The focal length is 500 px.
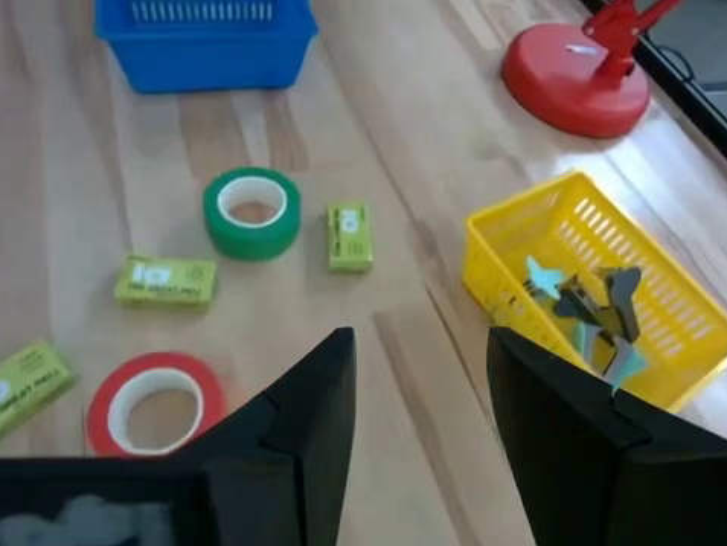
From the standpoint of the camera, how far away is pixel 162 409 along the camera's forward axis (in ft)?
0.885

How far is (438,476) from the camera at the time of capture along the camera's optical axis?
0.274m

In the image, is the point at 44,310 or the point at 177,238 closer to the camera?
the point at 44,310

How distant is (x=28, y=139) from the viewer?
1.158 ft

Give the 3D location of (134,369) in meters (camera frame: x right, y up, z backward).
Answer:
(-0.114, -0.049, -0.254)

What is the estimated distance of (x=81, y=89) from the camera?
0.387 m

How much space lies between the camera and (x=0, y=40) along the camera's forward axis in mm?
401

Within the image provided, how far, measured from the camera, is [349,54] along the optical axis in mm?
464

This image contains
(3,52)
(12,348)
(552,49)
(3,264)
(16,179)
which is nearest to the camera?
(12,348)

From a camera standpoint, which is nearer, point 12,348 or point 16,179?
point 12,348

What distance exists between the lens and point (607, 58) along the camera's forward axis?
0.455m

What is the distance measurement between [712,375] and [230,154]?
34.5 centimetres

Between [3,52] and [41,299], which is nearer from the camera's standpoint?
[41,299]

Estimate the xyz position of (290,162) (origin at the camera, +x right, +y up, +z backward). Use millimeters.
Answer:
(-55, 84, -380)

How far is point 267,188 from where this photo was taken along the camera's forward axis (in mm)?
336

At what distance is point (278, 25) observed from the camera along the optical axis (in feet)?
1.422

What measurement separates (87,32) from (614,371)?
0.484 m

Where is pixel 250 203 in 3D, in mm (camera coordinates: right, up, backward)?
(-78, 48, -350)

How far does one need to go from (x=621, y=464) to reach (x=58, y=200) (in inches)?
14.26

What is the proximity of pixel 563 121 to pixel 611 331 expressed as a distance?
0.733 feet

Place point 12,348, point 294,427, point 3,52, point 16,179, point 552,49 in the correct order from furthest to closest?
point 552,49 → point 3,52 → point 16,179 → point 12,348 → point 294,427

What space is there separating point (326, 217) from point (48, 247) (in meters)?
0.175

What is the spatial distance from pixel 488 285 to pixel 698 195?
0.893 ft
